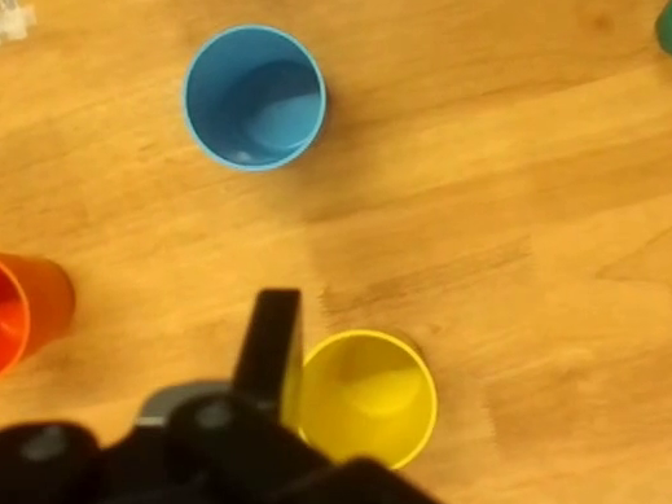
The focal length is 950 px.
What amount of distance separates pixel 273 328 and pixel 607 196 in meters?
0.456

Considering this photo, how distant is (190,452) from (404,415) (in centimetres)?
47.4

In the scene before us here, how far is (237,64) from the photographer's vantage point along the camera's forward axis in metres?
0.549

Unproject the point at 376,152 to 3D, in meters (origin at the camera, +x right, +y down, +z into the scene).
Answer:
(0.025, -0.061, 0.581)

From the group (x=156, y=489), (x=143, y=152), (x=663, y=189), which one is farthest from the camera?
(x=143, y=152)

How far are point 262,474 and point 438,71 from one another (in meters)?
0.491

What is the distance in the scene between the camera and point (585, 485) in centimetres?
57.8

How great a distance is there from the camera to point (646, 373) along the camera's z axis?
22.31 inches

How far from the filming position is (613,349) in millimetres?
569

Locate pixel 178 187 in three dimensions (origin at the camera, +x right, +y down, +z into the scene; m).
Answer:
(-0.099, -0.041, 0.601)

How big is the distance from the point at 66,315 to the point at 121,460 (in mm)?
507

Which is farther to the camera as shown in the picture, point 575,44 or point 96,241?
point 96,241

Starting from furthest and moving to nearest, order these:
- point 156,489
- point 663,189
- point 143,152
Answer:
point 143,152
point 663,189
point 156,489

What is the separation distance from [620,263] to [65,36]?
0.372m

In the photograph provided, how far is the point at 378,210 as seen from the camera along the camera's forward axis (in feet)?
1.913

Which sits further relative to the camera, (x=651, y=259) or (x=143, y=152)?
(x=143, y=152)

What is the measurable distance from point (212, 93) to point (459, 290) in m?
0.188

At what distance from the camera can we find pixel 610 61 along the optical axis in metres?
0.556

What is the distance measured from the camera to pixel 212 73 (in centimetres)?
53.3

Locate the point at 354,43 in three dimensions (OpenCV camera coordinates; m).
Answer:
(0.011, -0.128, 0.578)

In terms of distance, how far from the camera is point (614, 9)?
0.553 metres

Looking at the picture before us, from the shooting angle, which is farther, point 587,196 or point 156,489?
point 587,196

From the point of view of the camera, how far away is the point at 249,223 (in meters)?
0.596
